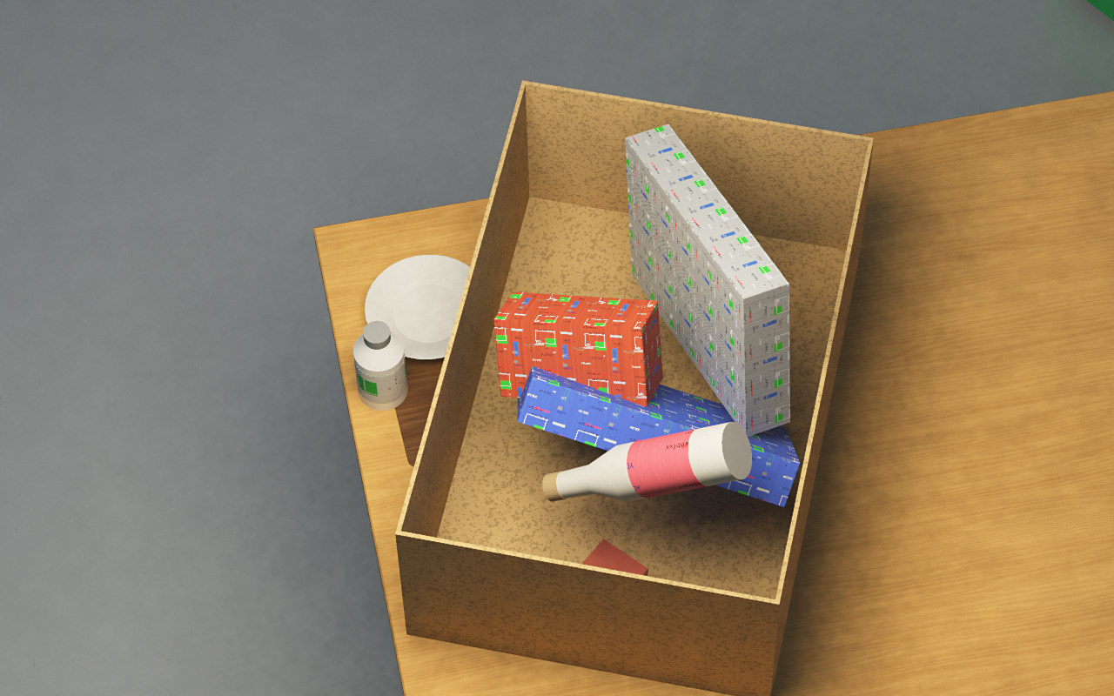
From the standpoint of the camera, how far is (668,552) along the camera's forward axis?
138.46 inches

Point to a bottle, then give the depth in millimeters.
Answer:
[380, 367], 3554 millimeters

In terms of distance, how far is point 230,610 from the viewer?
14.229 feet

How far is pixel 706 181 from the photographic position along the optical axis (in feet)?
11.193

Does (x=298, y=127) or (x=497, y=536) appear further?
(x=298, y=127)

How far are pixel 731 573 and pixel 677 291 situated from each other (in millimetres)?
315

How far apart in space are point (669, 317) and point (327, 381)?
3.630ft

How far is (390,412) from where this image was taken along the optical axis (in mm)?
3624

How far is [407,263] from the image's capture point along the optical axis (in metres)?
3.714

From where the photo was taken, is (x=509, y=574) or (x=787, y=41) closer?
(x=509, y=574)

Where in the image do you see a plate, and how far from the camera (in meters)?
(419, 302), 3.700 meters

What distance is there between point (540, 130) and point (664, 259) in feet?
0.911

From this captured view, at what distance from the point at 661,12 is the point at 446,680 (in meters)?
1.717

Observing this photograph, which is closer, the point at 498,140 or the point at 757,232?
the point at 757,232

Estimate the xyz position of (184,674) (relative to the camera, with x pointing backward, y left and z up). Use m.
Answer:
(-4.285, 0.498, -0.438)

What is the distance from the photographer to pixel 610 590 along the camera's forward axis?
328.6 cm

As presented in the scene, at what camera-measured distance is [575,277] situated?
371.8cm

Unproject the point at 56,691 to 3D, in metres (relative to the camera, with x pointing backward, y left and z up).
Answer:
(-4.274, 0.669, -0.459)

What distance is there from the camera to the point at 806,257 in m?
3.729
